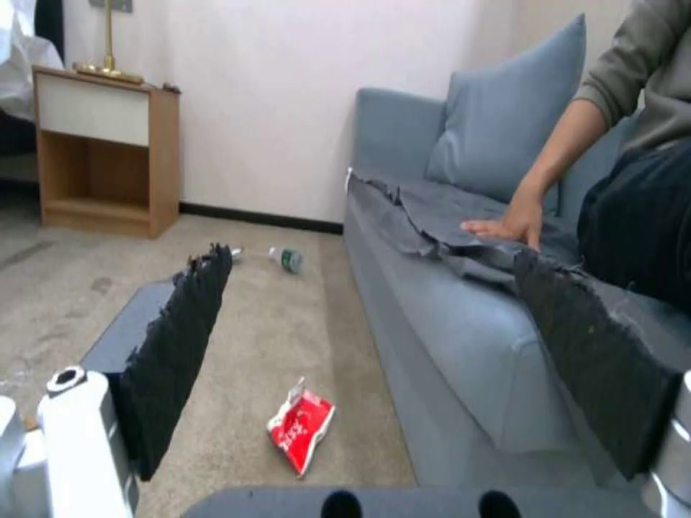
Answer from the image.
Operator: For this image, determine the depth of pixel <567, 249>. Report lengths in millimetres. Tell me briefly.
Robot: Maybe 723 mm.
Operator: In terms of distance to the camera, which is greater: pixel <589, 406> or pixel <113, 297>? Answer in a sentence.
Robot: Pixel <113, 297> is further.
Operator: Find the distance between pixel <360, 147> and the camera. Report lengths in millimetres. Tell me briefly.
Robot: Depth: 1722 mm.
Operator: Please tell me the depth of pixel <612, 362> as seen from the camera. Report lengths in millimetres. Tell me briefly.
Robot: About 84 mm from the camera.
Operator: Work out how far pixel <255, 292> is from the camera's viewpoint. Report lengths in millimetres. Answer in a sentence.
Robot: I'd say 1186 mm.
